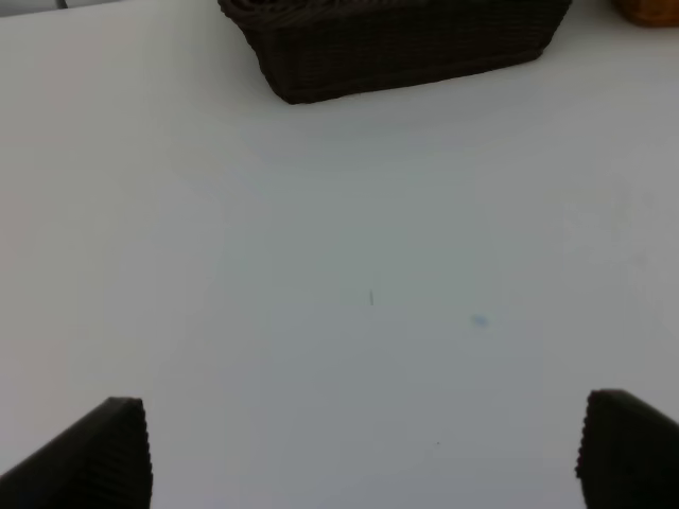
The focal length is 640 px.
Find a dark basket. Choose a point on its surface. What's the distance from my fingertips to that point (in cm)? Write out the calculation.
Where the fingertips would meet: at (363, 415), depth ≈ 12.4 cm
Dark basket: at (403, 48), depth ≈ 51.4 cm
Ahead = object depth - fingertip depth = 51.4 - 12.4 = 39.0 cm
Right of the fingertips ≈ 4.3 cm
Down from the fingertips ≈ -19.8 cm
Total distance = sqrt(ahead^2 + right^2 + down^2) = sqrt(39.0^2 + 4.3^2 + (-19.8)^2) = 43.9 cm
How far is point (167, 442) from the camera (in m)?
0.383
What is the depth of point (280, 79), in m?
0.521
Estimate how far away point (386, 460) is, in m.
0.376
